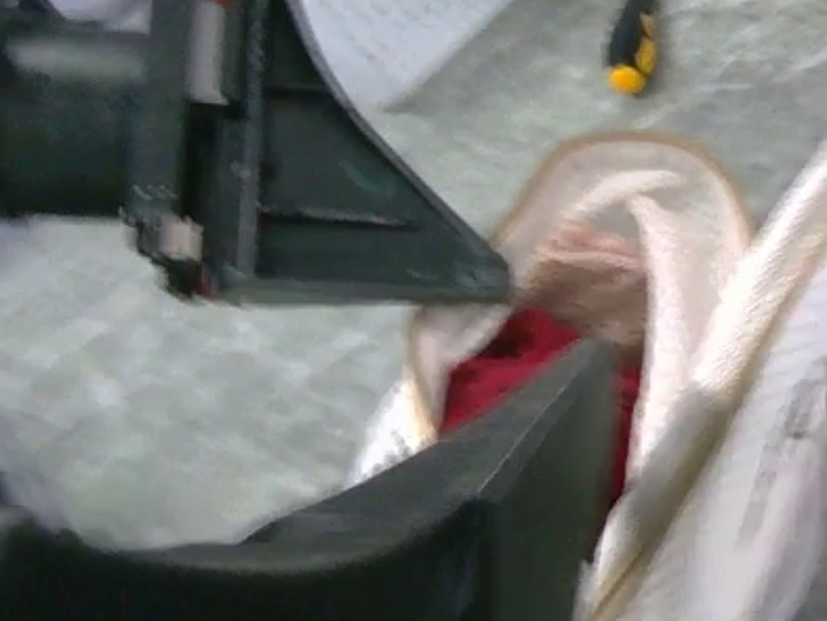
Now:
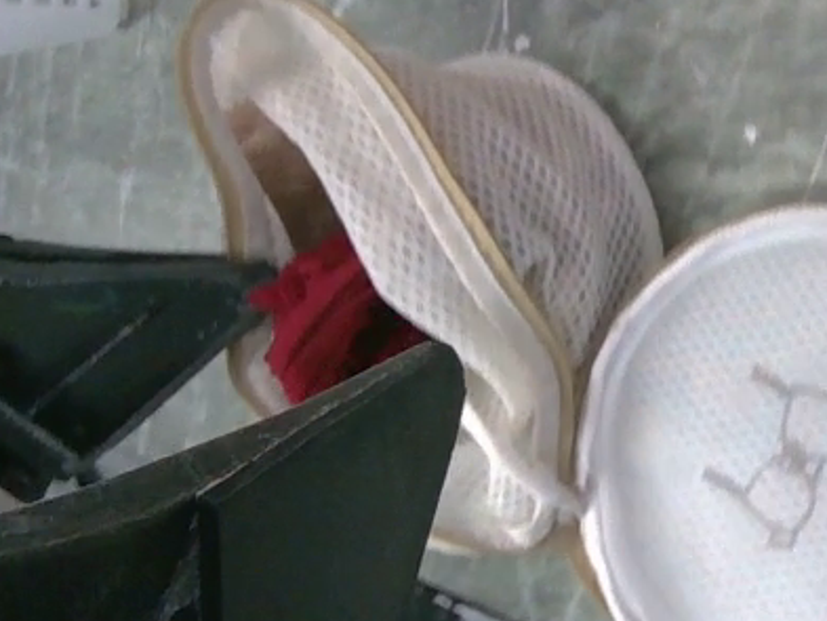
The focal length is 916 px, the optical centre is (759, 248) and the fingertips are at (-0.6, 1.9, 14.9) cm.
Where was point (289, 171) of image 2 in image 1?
[566, 298]
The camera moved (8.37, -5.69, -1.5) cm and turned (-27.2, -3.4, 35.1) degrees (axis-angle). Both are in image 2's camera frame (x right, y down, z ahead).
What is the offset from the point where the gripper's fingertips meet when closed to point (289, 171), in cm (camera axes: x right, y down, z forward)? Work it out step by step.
In image 1: (566, 298)
Lens distortion: small
Corrected for the turn = (566, 298) rotated by (27.2, 3.4, -35.1) degrees = (541, -33)
Shift in x = 541 − 289 = 252 px
Pixels from centre = 541 − 759 = -218 px
Depth = (focal length × move right − pixels from centre × move ahead) ÷ shift = (916 × 8.37 − (-218) × (-1.5)) ÷ 252 = (7666.92 − 327) ÷ 252 = 7339.92 ÷ 252 = 29.1 cm
Right of the camera ≈ -15.1 cm
Down from the camera ≈ -2.5 cm
From the fingertips = (right, down, depth) − fingertips = (-15.1, -2.5, 29.1) − (-0.6, 1.9, 14.9) = (-14.5, -4.4, 14.2) cm
Between the fingers? no
